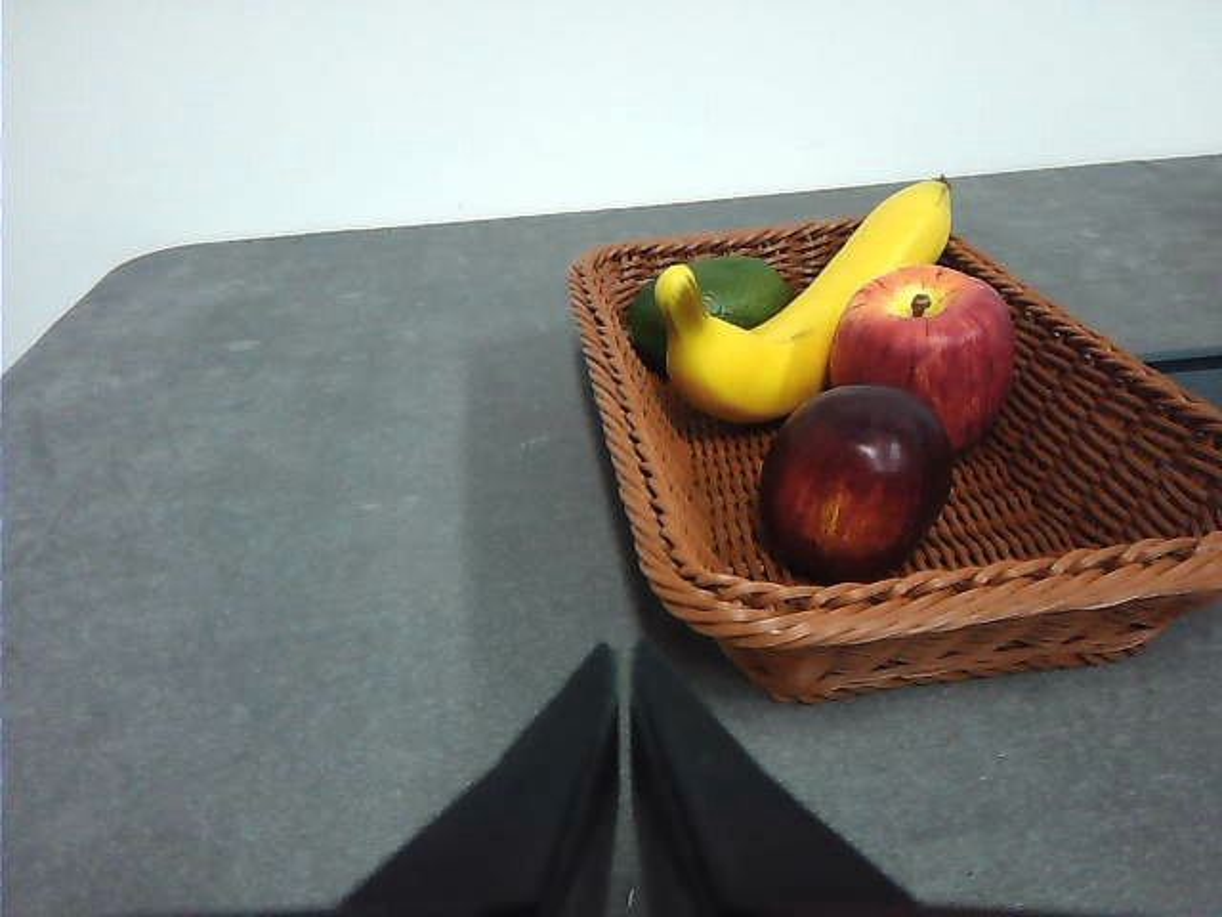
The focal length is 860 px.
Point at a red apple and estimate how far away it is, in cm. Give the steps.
Position in the image: (925, 346)
Opposite edges: (848, 305), (1009, 384)
Size in the image = √((1009 - 848)² + (384 - 305)²) = 179 px
True size ≈ 6.7 cm
Distance from the camera = focal length · true size / size in the image = 860 · 6.7 / 179 = 32.2 cm
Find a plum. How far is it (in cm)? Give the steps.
Position in the image: (852, 482)
Opposite edges: (760, 483), (949, 483)
Size in the image = 949 - 760 = 189 px
True size ≈ 6.0 cm
Distance from the camera = focal length · true size / size in the image = 860 · 6.0 / 189 = 27.3 cm
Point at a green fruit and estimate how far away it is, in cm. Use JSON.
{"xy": [722, 293], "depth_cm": 40.0}
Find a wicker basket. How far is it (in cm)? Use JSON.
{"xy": [1070, 572], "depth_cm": 22.0}
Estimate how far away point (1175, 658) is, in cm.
27.6
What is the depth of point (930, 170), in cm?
73.4
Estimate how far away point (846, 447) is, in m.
0.27
